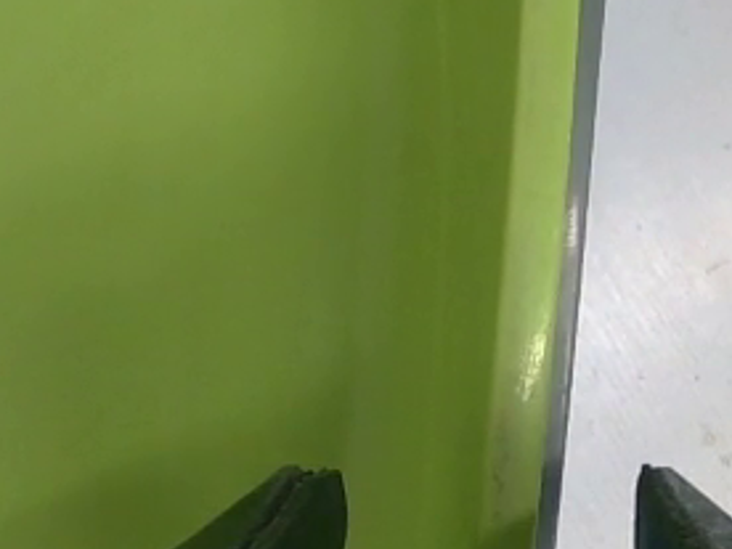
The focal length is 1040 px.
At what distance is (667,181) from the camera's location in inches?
18.08

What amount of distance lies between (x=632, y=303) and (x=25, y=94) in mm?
302

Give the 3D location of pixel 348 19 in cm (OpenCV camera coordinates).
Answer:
(-0.3, -5.2, 21.9)

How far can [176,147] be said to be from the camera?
22.5 centimetres

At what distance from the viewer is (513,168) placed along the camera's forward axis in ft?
0.513

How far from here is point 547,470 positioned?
0.156 m

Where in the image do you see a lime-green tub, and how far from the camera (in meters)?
(30, 110), 0.224 meters

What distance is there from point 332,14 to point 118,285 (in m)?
0.071

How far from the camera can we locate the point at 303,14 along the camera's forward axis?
22.4 cm

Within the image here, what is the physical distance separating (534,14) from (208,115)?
91 mm

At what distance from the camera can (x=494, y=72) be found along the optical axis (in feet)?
0.543

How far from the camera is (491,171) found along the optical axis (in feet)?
0.538

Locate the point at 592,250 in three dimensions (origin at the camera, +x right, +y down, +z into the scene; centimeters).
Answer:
(10.1, -1.1, 45.7)

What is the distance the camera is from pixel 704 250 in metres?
0.458

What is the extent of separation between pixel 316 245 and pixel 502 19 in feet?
0.240
